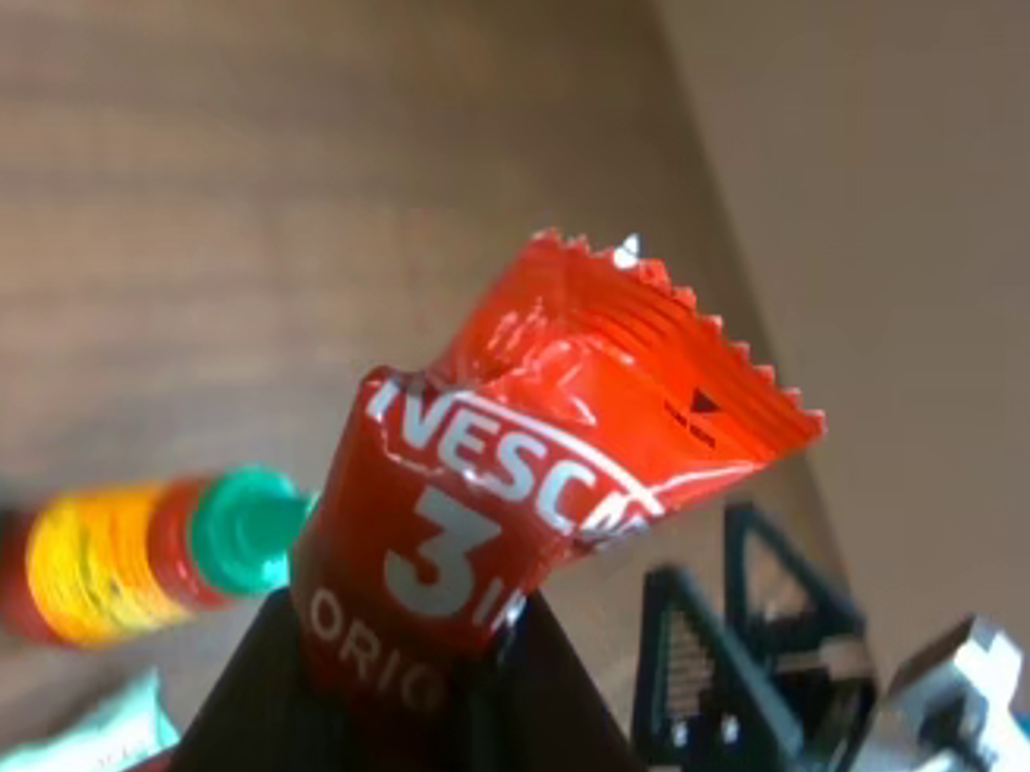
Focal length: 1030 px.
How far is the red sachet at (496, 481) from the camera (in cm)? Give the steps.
Real size ≈ 4.0 cm
Edges: (303, 638), (703, 316)
Size in the image = sqrt((703 - 303)^2 + (638 - 316)^2) = 514 px
Depth = focal length * real size / size in the image = 1030 * 4.0 / 514 = 8.0 cm
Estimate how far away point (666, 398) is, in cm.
7.6
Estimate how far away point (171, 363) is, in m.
0.507
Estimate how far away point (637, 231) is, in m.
0.863
